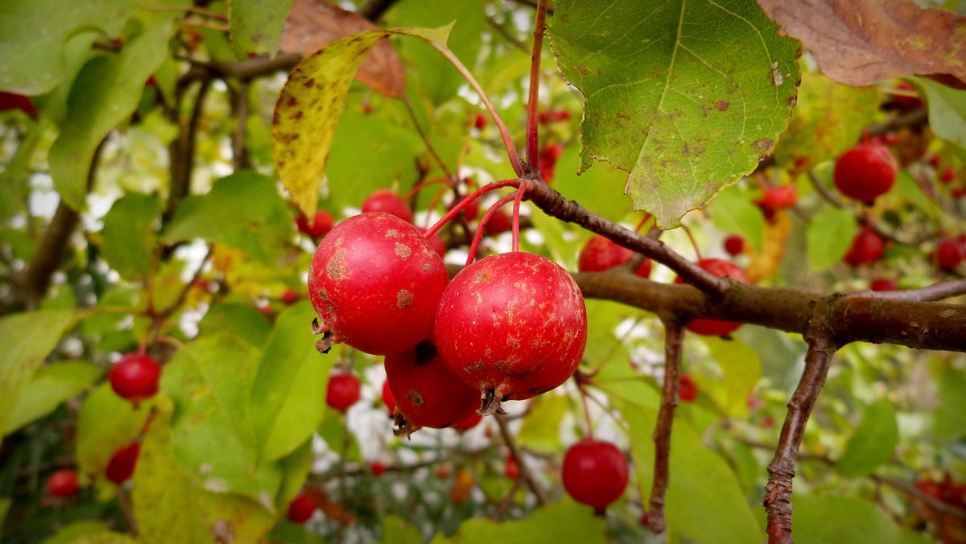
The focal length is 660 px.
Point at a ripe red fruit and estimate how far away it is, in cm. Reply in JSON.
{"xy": [512, 327], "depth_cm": 10.2}
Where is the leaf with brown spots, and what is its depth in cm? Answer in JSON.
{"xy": [323, 109], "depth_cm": 13.7}
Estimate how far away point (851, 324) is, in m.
0.12
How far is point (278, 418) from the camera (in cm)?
17.5
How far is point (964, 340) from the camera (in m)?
0.10
